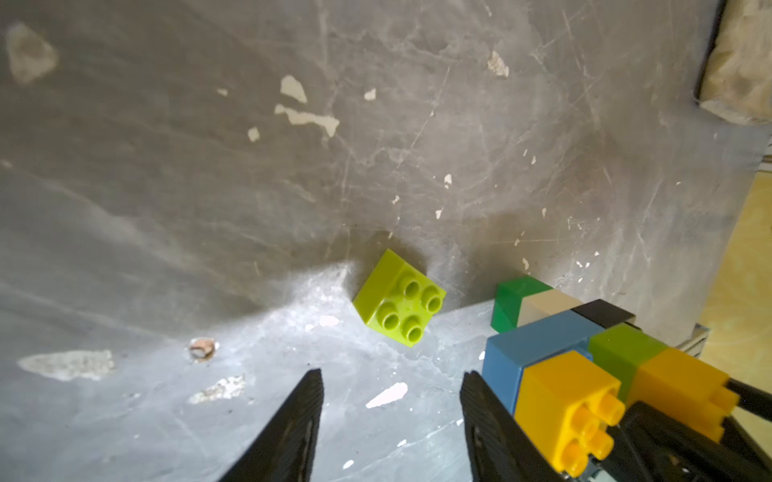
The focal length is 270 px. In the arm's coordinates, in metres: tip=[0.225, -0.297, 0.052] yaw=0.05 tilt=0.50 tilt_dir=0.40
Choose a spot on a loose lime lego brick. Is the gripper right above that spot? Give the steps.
Loose lime lego brick: pixel (399, 299)
Going straight down, the gripper lands at: (345, 318)
Gap right in the image ≈ 0.020 m
Gap up in the image ≈ 0.016 m
Image right, in the arm's axes = (cos(yaw), sin(yaw)) = (cos(0.05), sin(0.05)) = (0.999, 0.050)
Image up, in the arm's axes = (-sin(yaw), cos(yaw)) = (-0.050, 0.999)
Move = gap right * image right + gap up * image up = 0.020 * (0.999, 0.050) + 0.016 * (-0.050, 0.999) = (0.019, 0.017) m
Goal = tip + move = (0.225, -0.297) + (0.019, 0.017) = (0.244, -0.280) m
Distance to move = sqrt(0.019^2 + 0.017^2) = 0.025 m
Lined up (within 0.02 m)? 0.025 >= 0.02, so no
